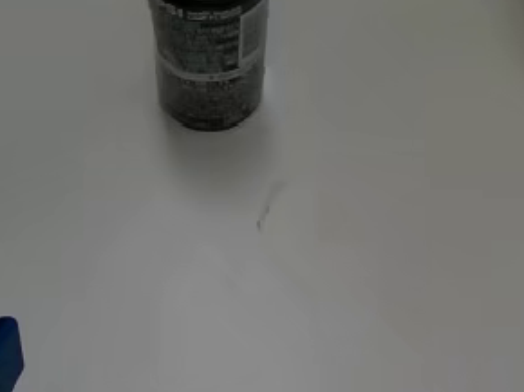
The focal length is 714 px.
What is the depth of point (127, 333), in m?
0.29
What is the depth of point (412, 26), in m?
0.39
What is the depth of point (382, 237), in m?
0.33
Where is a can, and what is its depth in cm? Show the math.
Location: (206, 11)
Edges: (150, 14), (268, 14)
Apparent size = 268 - 150 = 118 px
Real size ~ 4.7 cm
Distance = focal length * real size / apparent size = 714 * 4.7 / 118 = 28.4 cm
